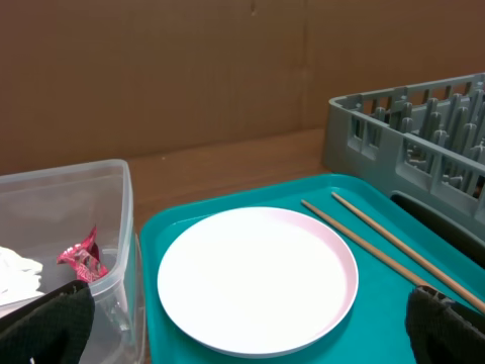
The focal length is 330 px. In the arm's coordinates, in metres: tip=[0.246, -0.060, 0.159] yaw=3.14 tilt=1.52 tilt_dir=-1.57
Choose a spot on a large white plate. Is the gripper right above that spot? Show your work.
Large white plate: pixel (258, 271)
Spot straight below the gripper: below the picture
Error right in the picture ≈ 0.003 m
Error up in the picture ≈ 0.174 m
Picture right, in the arm's axes = (cos(yaw), sin(yaw)) = (cos(3.14), sin(3.14)) = (-1.000, 0.002)
Picture up, in the arm's axes = (-sin(yaw), cos(yaw)) = (-0.002, -1.000)
Move = error right × picture right + error up × picture up = 0.003 × (-1.000, 0.002) + 0.174 × (-0.002, -1.000) = (-0.003, -0.174) m
Target = tip + move = (0.246, -0.060) + (-0.003, -0.174) = (0.243, -0.234) m
Length of the move = √((-0.003)² + (-0.174)²) = 0.174 m
Lined up (within 0.02 m)? 0.174 ≥ 0.02, so no
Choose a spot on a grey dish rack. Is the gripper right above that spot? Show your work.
Grey dish rack: pixel (413, 151)
Spot straight below the gripper: below the picture
Error right in the picture ≈ 0.194 m
Error up in the picture ≈ 0.296 m
Picture right, in the arm's axes = (cos(yaw), sin(yaw)) = (cos(3.14), sin(3.14)) = (-1.000, 0.002)
Picture up, in the arm's axes = (-sin(yaw), cos(yaw)) = (-0.002, -1.000)
Move = error right × picture right + error up × picture up = 0.194 × (-1.000, 0.002) + 0.296 × (-0.002, -1.000) = (-0.195, -0.296) m
Target = tip + move = (0.246, -0.060) + (-0.195, -0.296) = (0.051, -0.356) m
Length of the move = √((-0.195)² + (-0.296)²) = 0.354 m
Lined up (within 0.02 m)? 0.354 ≥ 0.02, so no
